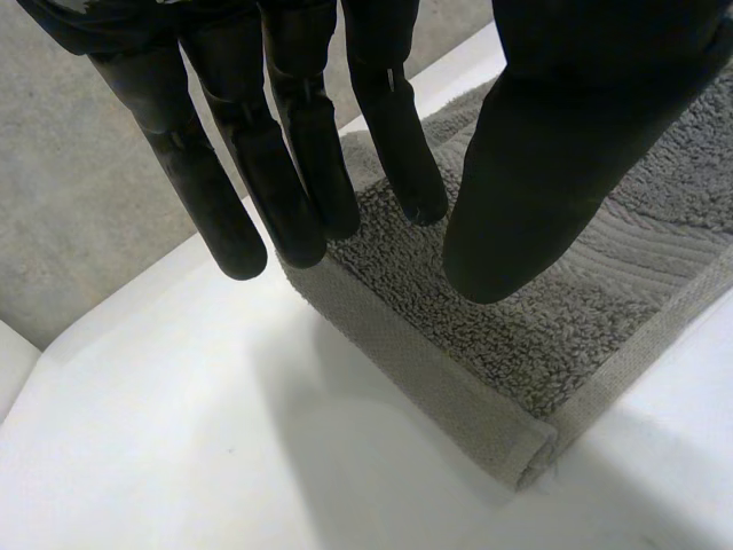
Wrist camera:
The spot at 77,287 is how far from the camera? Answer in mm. 552 mm.
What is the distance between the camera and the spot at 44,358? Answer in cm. 50.1 cm.
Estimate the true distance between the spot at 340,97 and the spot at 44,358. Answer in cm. 47.9 cm.
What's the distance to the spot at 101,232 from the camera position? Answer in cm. 54.5 cm.
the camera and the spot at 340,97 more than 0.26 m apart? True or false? True.
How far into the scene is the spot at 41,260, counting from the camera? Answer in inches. 20.9 in.
